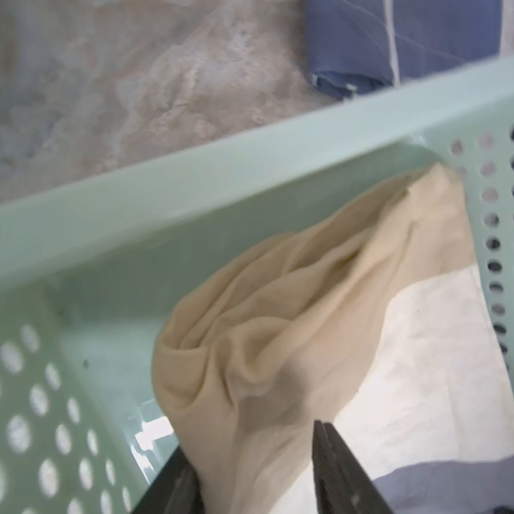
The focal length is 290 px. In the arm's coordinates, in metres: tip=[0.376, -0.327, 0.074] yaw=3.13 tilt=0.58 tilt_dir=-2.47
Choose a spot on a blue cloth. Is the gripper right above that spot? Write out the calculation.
Blue cloth: at (447, 33)
Spot straight below the gripper: (215, 355)
Gap right in the picture: about 0.136 m
Gap up in the picture: about 0.167 m
Picture right, in the arm's axes = (cos(yaw), sin(yaw)) = (cos(3.13), sin(3.13)) = (-1.000, 0.012)
Picture up, in the arm's axes = (-sin(yaw), cos(yaw)) = (-0.012, -1.000)
Move = gap right * picture right + gap up * picture up = 0.136 * (-1.000, 0.012) + 0.167 * (-0.012, -1.000) = (-0.138, -0.165) m
New position = tip + move = (0.376, -0.327) + (-0.138, -0.165) = (0.238, -0.492) m
Length of the move = sqrt((-0.138)^2 + (-0.165)^2) = 0.215 m
Lined up (within 0.02 m)? 0.215 >= 0.02, so no
